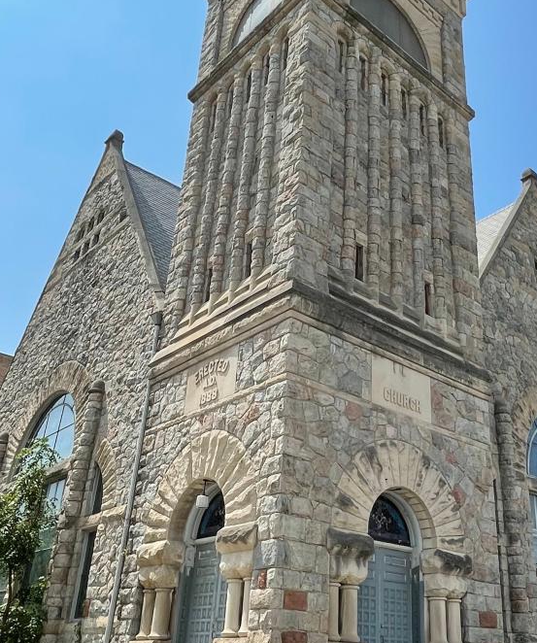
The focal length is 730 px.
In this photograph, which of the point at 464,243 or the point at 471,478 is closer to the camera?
the point at 471,478

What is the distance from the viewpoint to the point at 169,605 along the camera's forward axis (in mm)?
11469

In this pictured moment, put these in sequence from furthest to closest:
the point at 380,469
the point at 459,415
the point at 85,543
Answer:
the point at 85,543, the point at 459,415, the point at 380,469

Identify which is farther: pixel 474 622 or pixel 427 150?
pixel 427 150

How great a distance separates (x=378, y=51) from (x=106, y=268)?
8.63 meters

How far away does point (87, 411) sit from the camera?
15.8 metres

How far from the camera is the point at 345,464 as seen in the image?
10371 millimetres

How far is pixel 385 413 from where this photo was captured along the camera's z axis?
11.3m

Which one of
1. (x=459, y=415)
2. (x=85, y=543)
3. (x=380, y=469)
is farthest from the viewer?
(x=85, y=543)

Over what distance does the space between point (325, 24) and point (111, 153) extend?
1039 centimetres

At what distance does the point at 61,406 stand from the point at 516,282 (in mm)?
11549

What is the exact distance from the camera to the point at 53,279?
22465 millimetres

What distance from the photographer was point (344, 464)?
34.0 feet

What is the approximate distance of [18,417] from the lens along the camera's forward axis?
19.9 metres

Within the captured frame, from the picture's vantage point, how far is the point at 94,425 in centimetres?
1578

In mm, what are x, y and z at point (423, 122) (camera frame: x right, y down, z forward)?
(3390, -4341, 15616)

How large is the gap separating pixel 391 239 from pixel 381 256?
55 cm

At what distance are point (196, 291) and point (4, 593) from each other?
8.64m

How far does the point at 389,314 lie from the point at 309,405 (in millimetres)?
2853

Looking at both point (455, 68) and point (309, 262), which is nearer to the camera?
point (309, 262)

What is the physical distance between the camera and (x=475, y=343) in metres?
14.0

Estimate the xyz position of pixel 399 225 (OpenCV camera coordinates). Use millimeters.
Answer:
(2463, -1800, 13511)

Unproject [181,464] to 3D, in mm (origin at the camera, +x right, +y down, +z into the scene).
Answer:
(-1379, 2291, 11995)
